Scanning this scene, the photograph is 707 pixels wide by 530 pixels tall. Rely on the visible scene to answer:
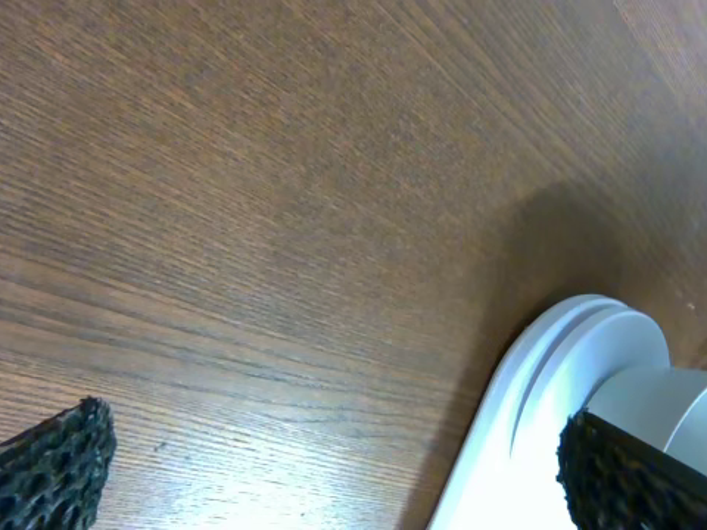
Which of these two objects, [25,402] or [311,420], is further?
[311,420]

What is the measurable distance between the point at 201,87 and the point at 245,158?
0.092ft

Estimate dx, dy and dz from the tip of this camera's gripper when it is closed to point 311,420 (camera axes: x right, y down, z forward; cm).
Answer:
(-1.6, 3.5, 11.7)

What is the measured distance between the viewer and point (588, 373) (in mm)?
255

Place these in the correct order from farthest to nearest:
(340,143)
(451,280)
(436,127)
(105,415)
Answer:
(451,280)
(436,127)
(340,143)
(105,415)

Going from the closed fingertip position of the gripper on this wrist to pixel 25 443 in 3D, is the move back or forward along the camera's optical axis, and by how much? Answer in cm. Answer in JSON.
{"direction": "back", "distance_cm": 2.2}

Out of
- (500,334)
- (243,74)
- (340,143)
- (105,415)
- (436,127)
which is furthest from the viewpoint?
(500,334)

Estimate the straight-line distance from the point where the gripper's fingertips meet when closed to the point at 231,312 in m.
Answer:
0.099

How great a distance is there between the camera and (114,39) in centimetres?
14.6

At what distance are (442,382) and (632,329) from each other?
11.6 centimetres

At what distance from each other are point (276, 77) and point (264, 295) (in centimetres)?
8.3

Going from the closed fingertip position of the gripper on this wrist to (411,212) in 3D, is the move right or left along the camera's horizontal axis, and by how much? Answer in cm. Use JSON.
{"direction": "right", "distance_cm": 2.9}

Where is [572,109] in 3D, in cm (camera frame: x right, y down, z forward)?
(12.4, -8.8, 27.1)

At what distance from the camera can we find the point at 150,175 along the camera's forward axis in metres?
0.159

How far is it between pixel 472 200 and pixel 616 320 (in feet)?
0.355

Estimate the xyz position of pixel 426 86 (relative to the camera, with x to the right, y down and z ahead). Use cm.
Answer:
(3.2, -8.0, 21.3)

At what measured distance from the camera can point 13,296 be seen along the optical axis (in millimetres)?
144

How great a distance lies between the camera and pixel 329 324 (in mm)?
208

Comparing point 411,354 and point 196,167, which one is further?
point 411,354

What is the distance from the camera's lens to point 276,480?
0.208 m

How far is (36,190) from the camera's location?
5.60 inches

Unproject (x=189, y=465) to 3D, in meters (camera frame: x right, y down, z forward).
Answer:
(-0.064, 0.079, 0.185)

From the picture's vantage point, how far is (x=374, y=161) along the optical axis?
0.206 meters

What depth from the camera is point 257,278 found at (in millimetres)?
186

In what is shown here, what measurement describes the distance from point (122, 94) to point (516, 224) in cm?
20.0

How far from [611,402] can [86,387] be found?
24.2cm

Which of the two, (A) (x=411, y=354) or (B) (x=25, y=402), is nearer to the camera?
(B) (x=25, y=402)
